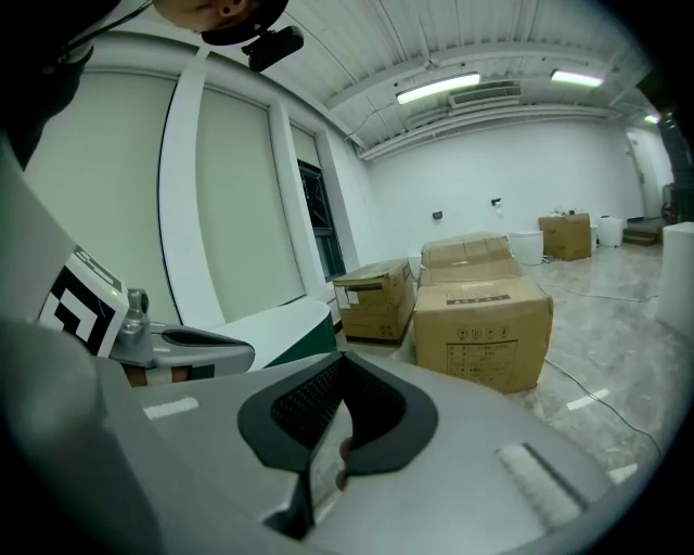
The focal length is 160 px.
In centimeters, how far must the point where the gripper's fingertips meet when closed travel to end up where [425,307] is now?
60.7

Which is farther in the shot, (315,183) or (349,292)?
(315,183)

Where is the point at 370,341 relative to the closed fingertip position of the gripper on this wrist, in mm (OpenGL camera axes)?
(213, -456, -1109)

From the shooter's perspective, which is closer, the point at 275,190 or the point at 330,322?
the point at 330,322

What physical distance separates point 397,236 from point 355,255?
1.420 metres

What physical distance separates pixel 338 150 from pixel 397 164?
1312mm

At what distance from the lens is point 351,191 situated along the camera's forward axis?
221.7 cm

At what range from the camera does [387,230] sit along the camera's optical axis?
10.227 ft

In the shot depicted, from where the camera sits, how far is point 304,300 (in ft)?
4.503

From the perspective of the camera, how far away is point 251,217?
3.722ft

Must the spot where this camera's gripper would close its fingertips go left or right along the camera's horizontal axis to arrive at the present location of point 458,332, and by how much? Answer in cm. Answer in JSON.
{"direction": "right", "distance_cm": 43.7}

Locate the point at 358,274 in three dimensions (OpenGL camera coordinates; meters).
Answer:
(0.116, 0.014, -1.302)

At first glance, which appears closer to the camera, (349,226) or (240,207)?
(240,207)

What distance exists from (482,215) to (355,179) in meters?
2.265

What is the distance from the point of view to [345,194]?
2046 mm

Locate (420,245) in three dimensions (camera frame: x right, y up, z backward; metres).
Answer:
(1.434, 0.584, -2.893)

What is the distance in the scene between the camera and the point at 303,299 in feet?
4.641

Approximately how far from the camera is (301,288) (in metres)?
1.479

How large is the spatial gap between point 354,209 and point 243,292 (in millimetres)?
1759

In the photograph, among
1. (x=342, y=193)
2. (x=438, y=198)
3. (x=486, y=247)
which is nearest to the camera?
(x=486, y=247)

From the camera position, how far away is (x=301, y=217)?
1.347 m

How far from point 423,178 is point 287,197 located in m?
2.565

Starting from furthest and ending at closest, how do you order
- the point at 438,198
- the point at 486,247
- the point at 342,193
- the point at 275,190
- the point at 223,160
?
the point at 438,198 > the point at 342,193 > the point at 275,190 > the point at 223,160 > the point at 486,247

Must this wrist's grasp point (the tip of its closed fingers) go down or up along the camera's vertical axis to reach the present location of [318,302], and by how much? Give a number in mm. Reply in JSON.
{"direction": "down", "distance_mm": 85}

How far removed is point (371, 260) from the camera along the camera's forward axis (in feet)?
7.758

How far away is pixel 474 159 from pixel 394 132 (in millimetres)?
1574

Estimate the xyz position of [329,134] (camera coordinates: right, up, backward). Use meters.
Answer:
(-0.213, 2.060, -1.945)
